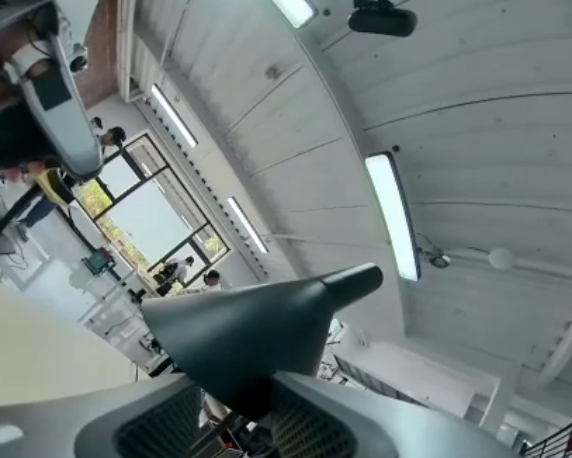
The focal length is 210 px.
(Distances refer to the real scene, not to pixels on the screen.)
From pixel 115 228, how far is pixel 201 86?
9.929 ft

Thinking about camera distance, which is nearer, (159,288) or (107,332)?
(159,288)

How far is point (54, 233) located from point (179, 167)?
8.800ft

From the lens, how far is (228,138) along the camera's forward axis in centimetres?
275.3

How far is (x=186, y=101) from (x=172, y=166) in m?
1.853

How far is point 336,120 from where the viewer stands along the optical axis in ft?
4.926

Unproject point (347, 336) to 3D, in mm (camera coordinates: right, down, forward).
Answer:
(1727, 2735, 5159)

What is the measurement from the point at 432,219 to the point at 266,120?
5.854 feet

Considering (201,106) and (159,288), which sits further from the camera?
(201,106)

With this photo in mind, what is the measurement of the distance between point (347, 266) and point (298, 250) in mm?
861

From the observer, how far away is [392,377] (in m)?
4.076

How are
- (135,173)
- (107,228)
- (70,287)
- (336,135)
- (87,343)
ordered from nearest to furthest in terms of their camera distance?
1. (87,343)
2. (336,135)
3. (70,287)
4. (107,228)
5. (135,173)

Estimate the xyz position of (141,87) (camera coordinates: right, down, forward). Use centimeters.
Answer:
(-256.6, -288.8, 322.3)

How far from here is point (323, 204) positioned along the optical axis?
7.912ft

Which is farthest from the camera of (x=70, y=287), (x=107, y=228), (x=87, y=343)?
(x=107, y=228)

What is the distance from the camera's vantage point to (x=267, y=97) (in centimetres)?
197.4

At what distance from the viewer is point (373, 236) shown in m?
2.196

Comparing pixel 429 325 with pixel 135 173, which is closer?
pixel 429 325

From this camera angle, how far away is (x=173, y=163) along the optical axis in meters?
3.965

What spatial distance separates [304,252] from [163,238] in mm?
2840

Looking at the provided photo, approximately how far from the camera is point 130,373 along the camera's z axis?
364 mm

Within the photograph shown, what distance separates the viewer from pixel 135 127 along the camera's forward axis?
347.7 cm

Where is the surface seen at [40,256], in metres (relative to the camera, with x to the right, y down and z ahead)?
(-3.535, 0.212, 1.805)
